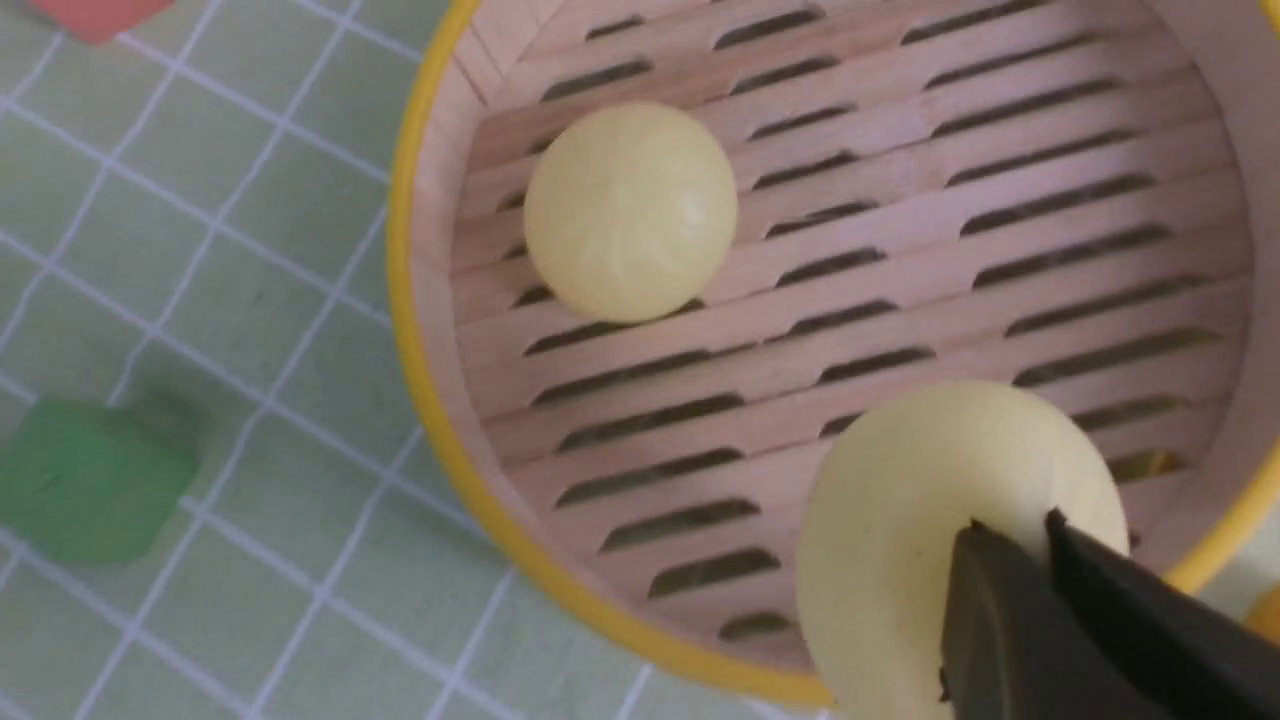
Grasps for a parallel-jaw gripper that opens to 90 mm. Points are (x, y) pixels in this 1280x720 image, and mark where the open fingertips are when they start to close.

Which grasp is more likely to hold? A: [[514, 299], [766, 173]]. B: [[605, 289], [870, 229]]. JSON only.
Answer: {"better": "A", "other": "finger_hits_object"}

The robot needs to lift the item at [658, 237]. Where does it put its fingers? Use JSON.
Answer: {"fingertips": [[504, 284], [769, 170]]}

